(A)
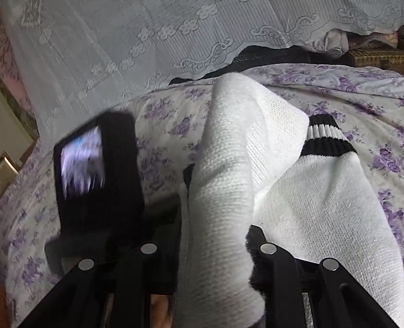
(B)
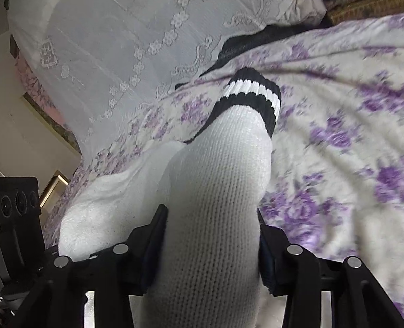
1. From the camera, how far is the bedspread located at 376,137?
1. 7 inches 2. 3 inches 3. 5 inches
3. 5 inches
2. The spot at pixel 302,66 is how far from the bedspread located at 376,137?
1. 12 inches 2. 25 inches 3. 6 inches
3. 6 inches
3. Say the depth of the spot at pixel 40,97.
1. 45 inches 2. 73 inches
1. 45 inches
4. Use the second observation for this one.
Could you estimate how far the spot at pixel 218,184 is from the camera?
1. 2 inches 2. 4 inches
2. 4 inches
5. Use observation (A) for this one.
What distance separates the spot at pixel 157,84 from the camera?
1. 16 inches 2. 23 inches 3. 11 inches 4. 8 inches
2. 23 inches
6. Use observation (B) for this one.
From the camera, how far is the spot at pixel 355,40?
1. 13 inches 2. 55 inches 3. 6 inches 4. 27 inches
3. 6 inches
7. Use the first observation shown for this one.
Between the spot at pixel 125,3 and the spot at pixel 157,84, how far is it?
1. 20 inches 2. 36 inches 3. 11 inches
3. 11 inches
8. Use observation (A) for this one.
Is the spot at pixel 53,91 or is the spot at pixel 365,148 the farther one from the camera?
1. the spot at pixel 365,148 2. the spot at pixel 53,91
2. the spot at pixel 53,91
